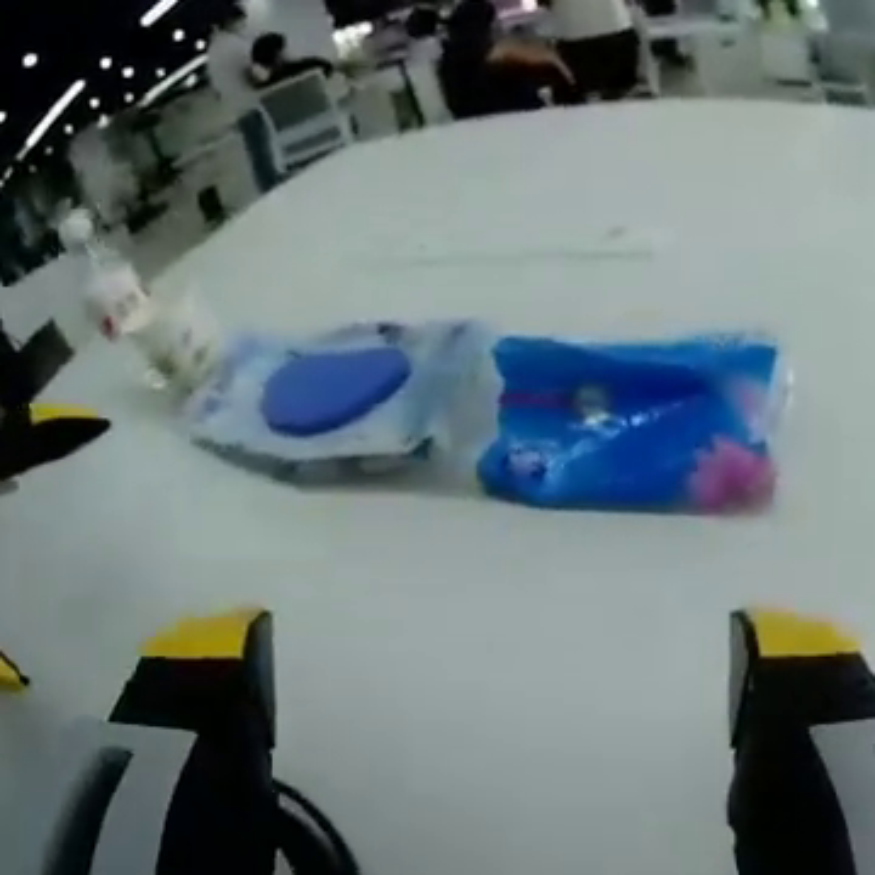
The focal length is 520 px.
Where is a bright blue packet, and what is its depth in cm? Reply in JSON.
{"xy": [608, 426], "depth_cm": 22.2}
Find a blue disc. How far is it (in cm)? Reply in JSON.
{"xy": [317, 392], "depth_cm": 29.6}
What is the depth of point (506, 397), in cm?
23.3
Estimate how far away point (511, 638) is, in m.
0.173
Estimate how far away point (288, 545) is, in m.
0.229
